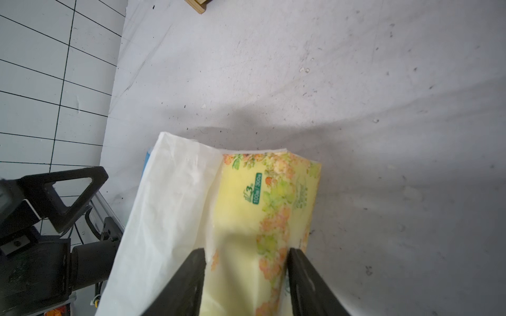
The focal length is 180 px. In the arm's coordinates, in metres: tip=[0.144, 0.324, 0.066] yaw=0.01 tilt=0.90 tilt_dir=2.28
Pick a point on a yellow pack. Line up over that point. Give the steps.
Yellow pack: pixel (241, 208)
Where the gripper would land: (248, 258)
Gap right in the picture ≈ 0.001 m
Gap up in the picture ≈ 0.025 m
Picture right, in the arm's axes = (cos(yaw), sin(yaw)) = (cos(0.01), sin(0.01)) = (1.000, 0.010)
Picture up, in the arm's axes = (-sin(yaw), cos(yaw)) = (-0.010, 1.000)
Move = gap right * picture right + gap up * picture up = 0.001 * (1.000, 0.010) + 0.025 * (-0.010, 1.000) = (0.001, 0.025) m
Goal = tip + move = (0.144, 0.324) + (0.001, 0.025) = (0.145, 0.349) m
Distance to move = sqrt(0.001^2 + 0.025^2) = 0.025 m
Lined up to begin with (within 0.02 m)? 0.025 >= 0.02, so no
